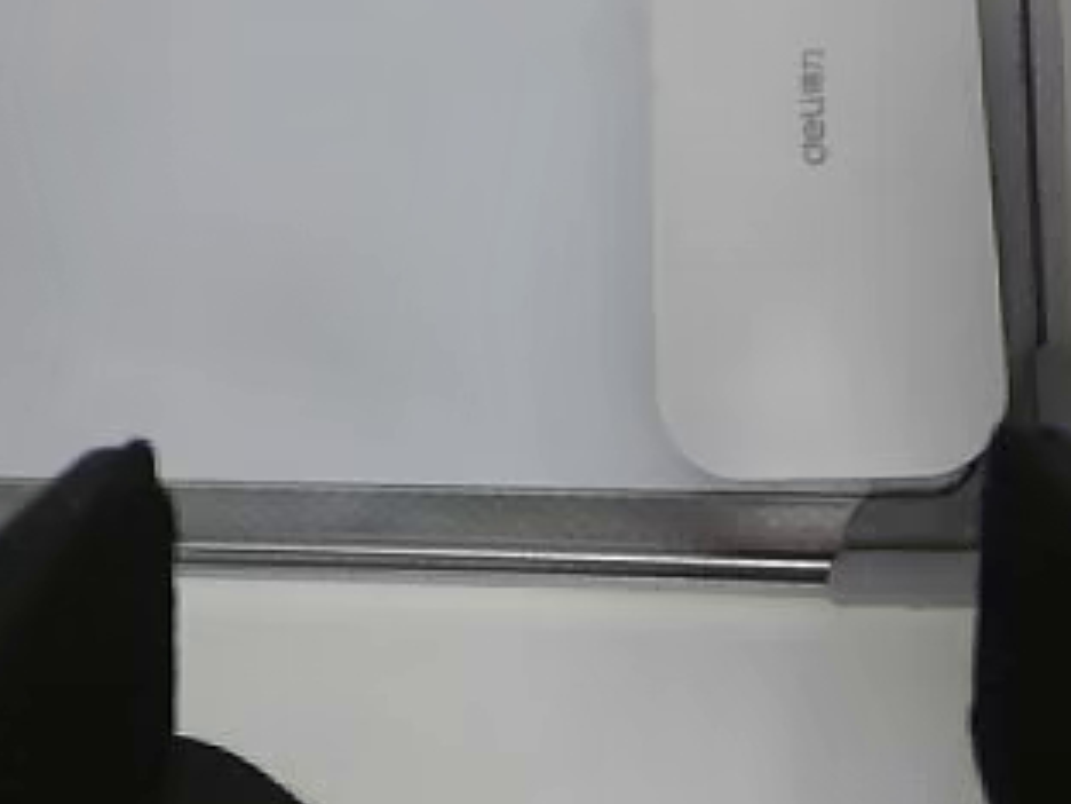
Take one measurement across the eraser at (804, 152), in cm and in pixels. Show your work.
True size ≈ 6.3 cm
Opposite edges: (651, 161), (987, 143)
Size in pixels = √((987 − 651)² + (161 − 143)²) = 336 px
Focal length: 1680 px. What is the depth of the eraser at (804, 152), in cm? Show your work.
Depth = focal length × true size ÷ size in pixels = 1680 × 6.3 ÷ 336 = 31.5 cm
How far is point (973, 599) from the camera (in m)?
0.303
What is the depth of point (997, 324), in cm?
29.9
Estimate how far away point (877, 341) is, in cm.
30.4
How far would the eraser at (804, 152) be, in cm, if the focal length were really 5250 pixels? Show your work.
Depth = focal length × true size ÷ size in pixels = 5250 × 6.3 ÷ 336 = 98.4 cm
